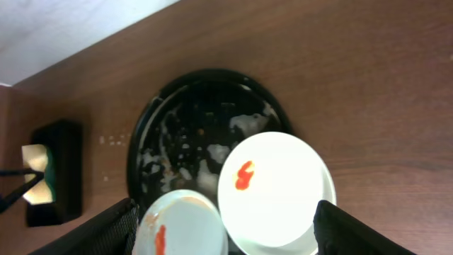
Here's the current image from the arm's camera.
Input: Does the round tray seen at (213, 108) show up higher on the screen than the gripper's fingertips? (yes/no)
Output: Yes
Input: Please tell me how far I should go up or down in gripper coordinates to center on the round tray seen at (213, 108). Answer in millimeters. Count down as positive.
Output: +81
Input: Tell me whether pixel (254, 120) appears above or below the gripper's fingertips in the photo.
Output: Above
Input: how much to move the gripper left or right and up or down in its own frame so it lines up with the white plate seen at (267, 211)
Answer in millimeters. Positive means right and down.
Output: +66, +195
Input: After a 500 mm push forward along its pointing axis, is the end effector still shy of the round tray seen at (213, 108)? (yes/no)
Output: No
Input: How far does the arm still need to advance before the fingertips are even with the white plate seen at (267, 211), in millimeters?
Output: 197
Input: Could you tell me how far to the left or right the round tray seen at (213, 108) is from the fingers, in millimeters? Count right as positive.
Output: -24
